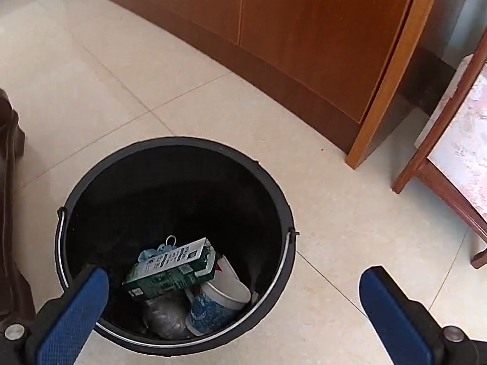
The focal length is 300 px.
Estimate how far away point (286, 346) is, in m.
0.433
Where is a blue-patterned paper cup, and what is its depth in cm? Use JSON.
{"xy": [214, 304], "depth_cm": 37.4}
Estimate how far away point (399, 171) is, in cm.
66.5
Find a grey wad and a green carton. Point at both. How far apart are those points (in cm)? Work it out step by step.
Grey wad: at (164, 315), depth ~ 40.7 cm
Green carton: at (170, 268), depth ~ 38.3 cm
Offset across the image ~ 8.4 cm
Depth offset = 40.7 - 38.3 = 2.4 cm
Straight-line distance = sqrt(offset across the image**2 + depth offset**2) = sqrt(8.4**2 + 2.4**2) = 8.7 cm
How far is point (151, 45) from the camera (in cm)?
93.6
